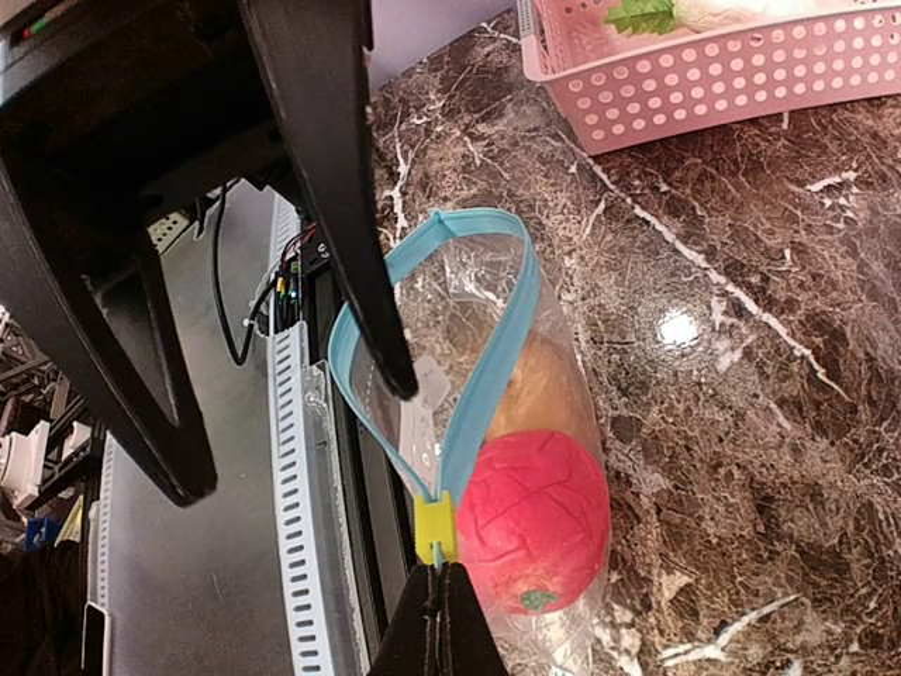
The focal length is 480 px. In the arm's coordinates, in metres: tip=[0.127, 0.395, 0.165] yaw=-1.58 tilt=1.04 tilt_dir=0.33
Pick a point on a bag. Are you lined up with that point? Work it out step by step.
Bag: at (537, 499)
Going straight down, the gripper lands at: (530, 580)
Error right in the image ≈ 0.004 m
Error up in the image ≈ 0.026 m
Image right, in the arm's axes = (cos(yaw), sin(yaw)) = (cos(-1.58), sin(-1.58)) = (-0.009, -1.000)
Image up, in the arm's axes = (-sin(yaw), cos(yaw)) = (1.000, -0.009)
Move = error right × image right + error up × image up = 0.004 × (-0.009, -1.000) + 0.026 × (1.000, -0.009) = (0.026, -0.004) m
Target = tip + move = (0.127, 0.395) + (0.026, -0.004) = (0.153, 0.391) m
Distance to move = √(0.026² + (-0.004)²) = 0.026 m
Lined up (within 0.02 m)? 0.026 ≥ 0.02, so no
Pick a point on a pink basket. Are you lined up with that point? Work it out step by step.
Pink basket: at (624, 90)
Going straight down, the gripper lands at: (530, 580)
Error right in the image ≈ 0.078 m
Error up in the image ≈ 0.261 m
Image right, in the arm's axes = (cos(yaw), sin(yaw)) = (cos(-1.58), sin(-1.58)) = (-0.009, -1.000)
Image up, in the arm's axes = (-sin(yaw), cos(yaw)) = (1.000, -0.009)
Move = error right × image right + error up × image up = 0.078 × (-0.009, -1.000) + 0.261 × (1.000, -0.009) = (0.260, -0.080) m
Target = tip + move = (0.127, 0.395) + (0.260, -0.080) = (0.387, 0.315) m
Distance to move = √(0.260² + (-0.080)²) = 0.272 m
Lined up (within 0.02 m)? 0.272 ≥ 0.02, so no
